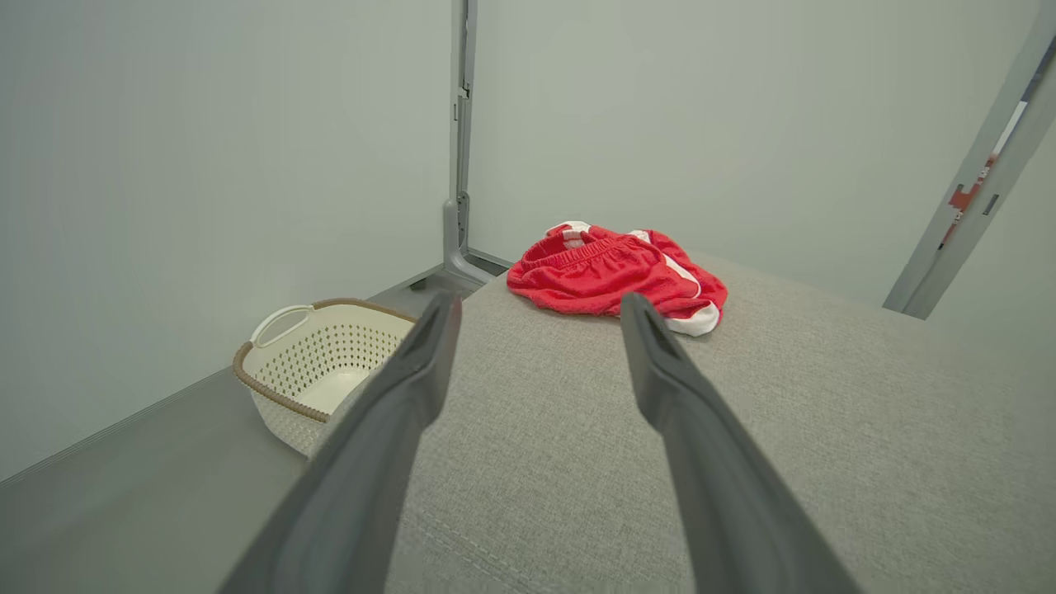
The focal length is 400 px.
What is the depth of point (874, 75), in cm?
62.3
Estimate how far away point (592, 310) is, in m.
0.368
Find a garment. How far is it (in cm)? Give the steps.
Position in the image: (591, 262)
Edge pixels: (523, 257), (727, 292)
Span in the image = √((727 − 523)² + (292 − 257)²) = 207 px
True span ≈ 21.1 cm
Distance = focal length × true span / span in the image = 400 × 21.1 / 207 = 40.8 cm
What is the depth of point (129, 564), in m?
0.411
